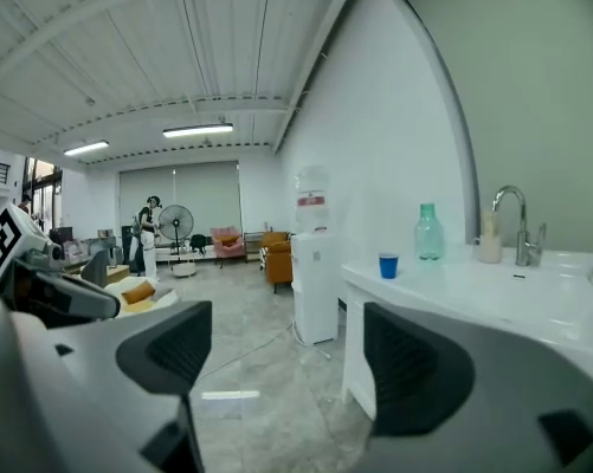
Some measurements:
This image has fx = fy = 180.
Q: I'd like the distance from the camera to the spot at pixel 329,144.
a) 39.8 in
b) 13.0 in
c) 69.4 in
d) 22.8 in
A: c
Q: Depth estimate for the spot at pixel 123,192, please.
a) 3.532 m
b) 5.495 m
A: a
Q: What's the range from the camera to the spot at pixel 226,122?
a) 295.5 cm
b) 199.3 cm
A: a
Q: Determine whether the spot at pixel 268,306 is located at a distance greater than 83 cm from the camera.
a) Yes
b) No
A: a
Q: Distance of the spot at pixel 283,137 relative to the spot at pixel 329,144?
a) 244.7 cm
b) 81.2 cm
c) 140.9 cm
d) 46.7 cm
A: a
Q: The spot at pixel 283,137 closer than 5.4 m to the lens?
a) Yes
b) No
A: a
